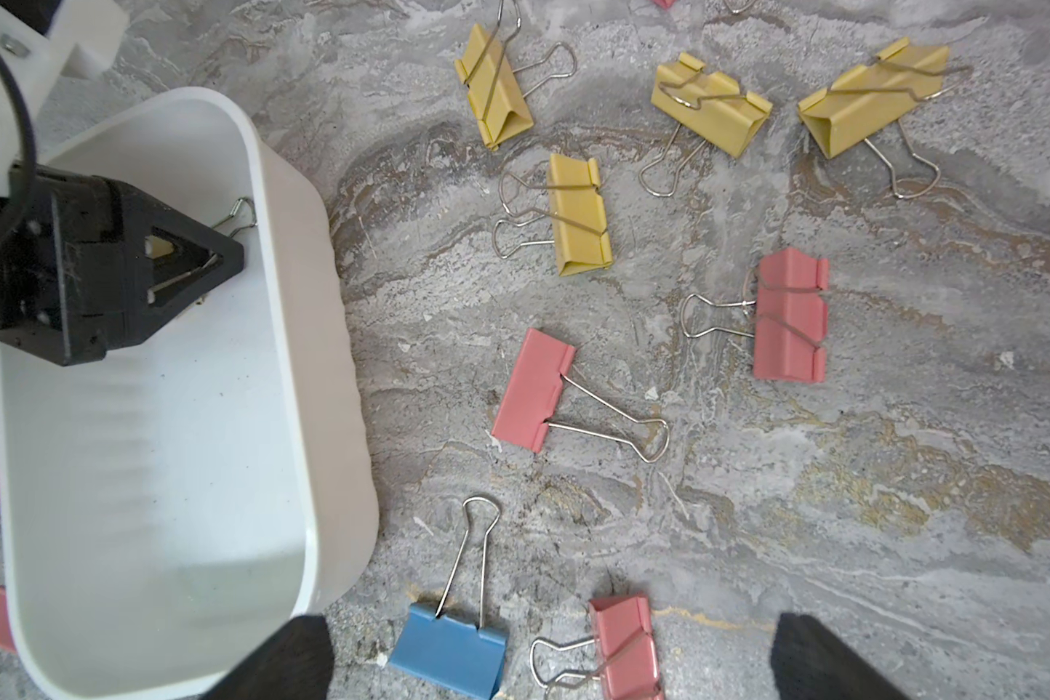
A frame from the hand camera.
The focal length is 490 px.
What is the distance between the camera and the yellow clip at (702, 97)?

It's 20.6 cm away.

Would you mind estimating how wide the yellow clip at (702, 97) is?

About 3.1 cm.

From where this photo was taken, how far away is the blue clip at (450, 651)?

That's 22.7 cm.

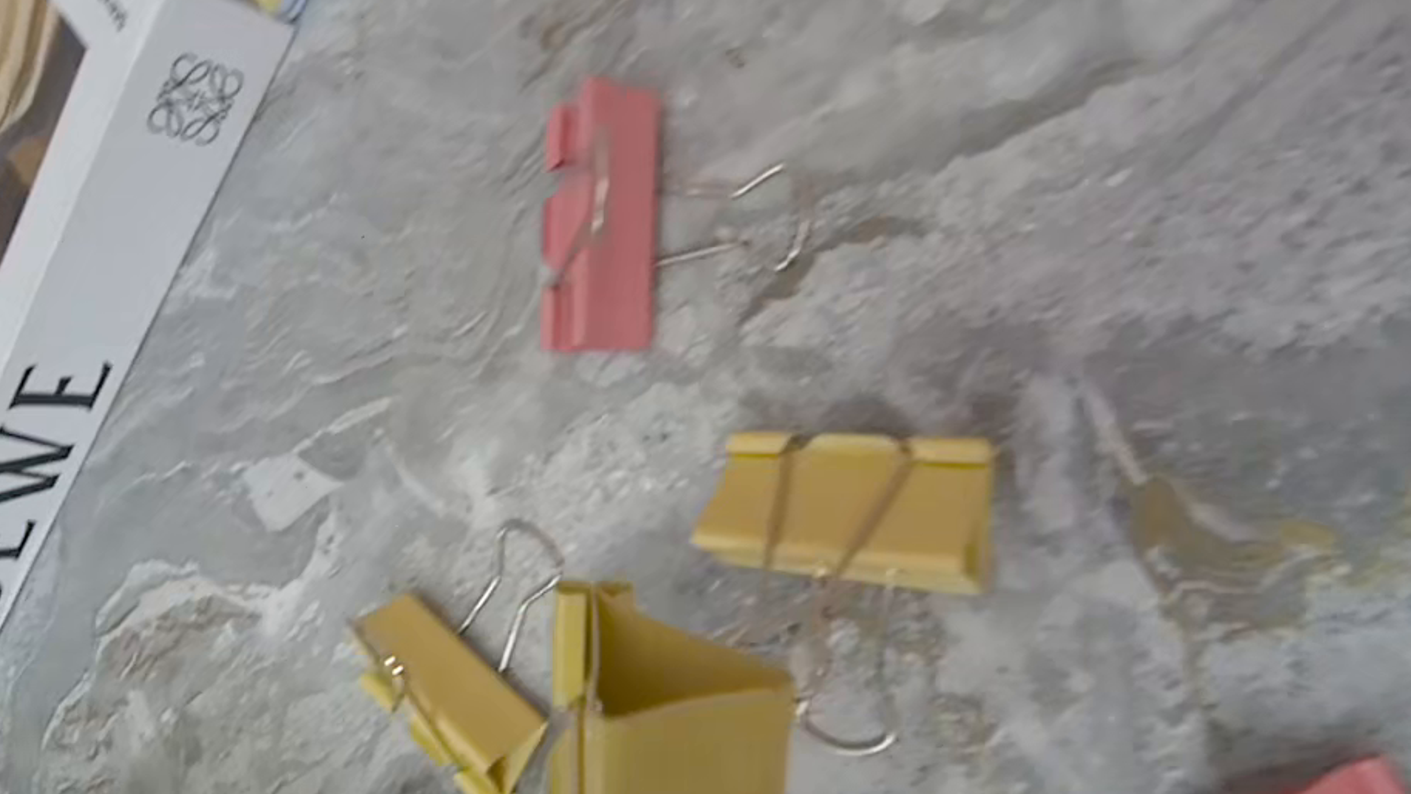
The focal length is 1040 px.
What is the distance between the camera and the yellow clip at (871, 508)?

It's 18.9 cm away.

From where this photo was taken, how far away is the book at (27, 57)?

That's 28.4 cm.

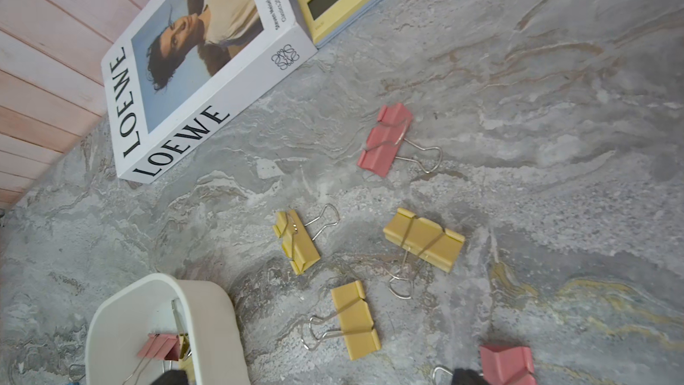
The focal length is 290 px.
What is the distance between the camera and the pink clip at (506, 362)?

It's 17.5 cm away.

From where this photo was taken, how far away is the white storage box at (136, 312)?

That's 31.9 cm.

